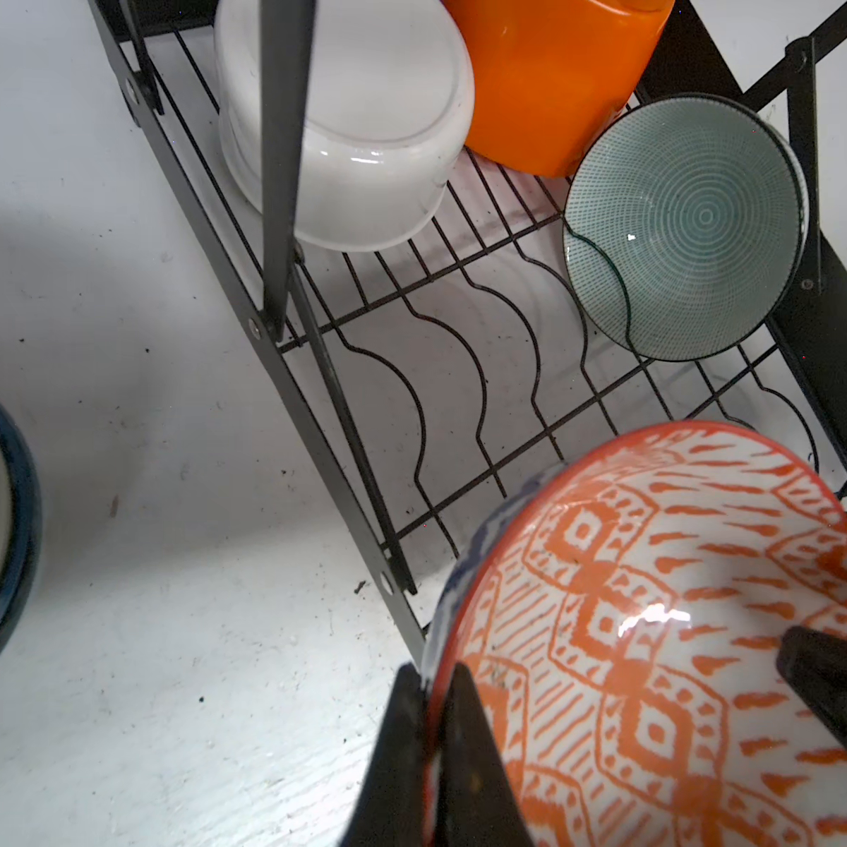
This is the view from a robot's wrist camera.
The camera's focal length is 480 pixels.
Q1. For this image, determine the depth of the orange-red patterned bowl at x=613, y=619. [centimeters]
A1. about 14.4 cm

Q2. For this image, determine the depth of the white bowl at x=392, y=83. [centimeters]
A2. about 18.4 cm

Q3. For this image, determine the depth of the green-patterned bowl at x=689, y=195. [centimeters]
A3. about 22.7 cm

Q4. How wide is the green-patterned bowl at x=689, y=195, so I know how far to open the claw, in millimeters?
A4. about 108 mm

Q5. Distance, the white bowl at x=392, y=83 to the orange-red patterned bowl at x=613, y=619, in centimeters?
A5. about 19.4 cm

